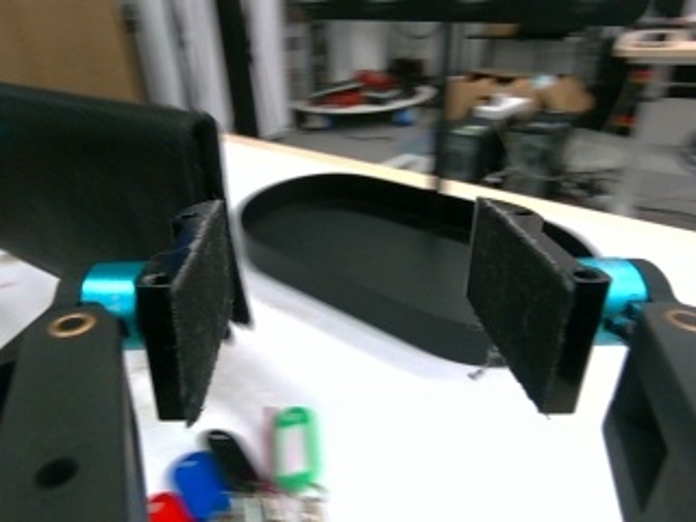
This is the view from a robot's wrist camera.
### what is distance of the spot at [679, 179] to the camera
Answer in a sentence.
The spot at [679, 179] sits 80.1 in from the camera.

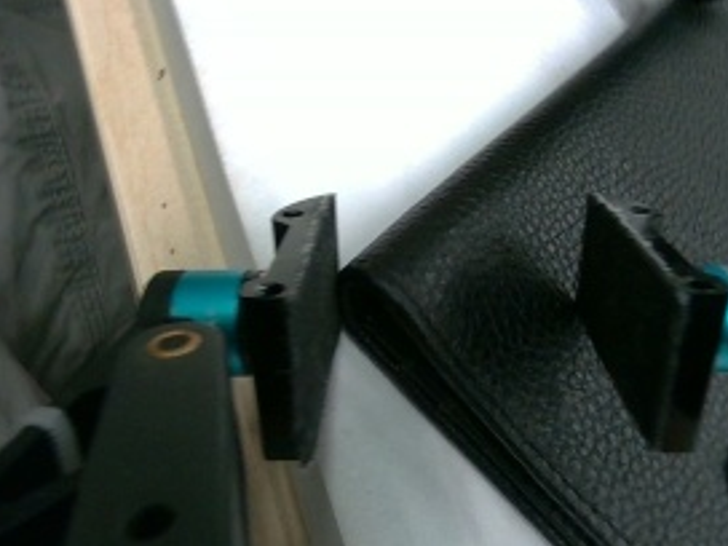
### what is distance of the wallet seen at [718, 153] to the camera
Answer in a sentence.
The wallet seen at [718, 153] sits 5.9 in from the camera.

